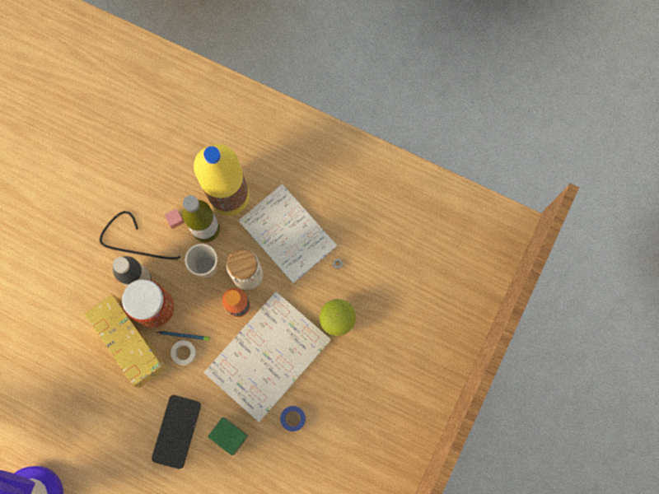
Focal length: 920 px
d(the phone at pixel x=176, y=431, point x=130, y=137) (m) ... 0.65
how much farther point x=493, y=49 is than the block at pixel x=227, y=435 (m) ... 1.21
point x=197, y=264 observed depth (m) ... 1.98
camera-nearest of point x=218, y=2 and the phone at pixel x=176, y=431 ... phone at pixel x=176, y=431
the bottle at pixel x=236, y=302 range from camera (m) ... 1.85
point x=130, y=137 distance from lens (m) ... 2.04
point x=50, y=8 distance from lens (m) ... 2.10
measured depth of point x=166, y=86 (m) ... 2.06
